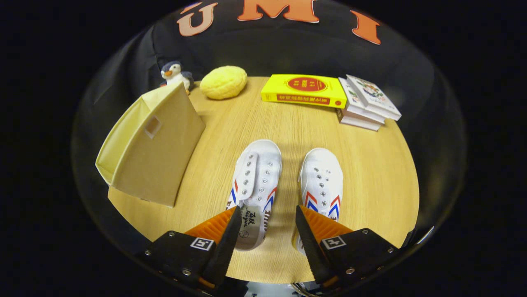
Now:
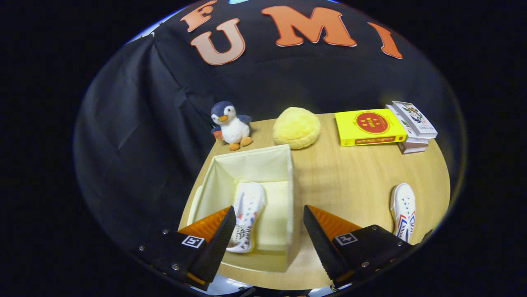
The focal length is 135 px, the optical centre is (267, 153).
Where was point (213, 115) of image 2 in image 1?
[161, 71]
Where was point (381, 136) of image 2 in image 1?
[310, 95]
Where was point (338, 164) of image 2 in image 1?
[249, 115]
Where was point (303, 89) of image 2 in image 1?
[252, 54]
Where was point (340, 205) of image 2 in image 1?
[231, 153]
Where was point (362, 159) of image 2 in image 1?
[280, 114]
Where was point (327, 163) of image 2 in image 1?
[239, 113]
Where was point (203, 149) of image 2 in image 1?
hidden
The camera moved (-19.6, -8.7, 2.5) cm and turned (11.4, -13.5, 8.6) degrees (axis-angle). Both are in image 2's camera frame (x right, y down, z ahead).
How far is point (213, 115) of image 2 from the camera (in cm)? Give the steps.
Match in image 1: (161, 71)
Lens distortion: too large to triangulate
Depth: about 46.5 cm
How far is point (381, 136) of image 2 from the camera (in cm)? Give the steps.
Match in image 1: (310, 95)
Lens distortion: too large to triangulate
Depth: about 32.8 cm
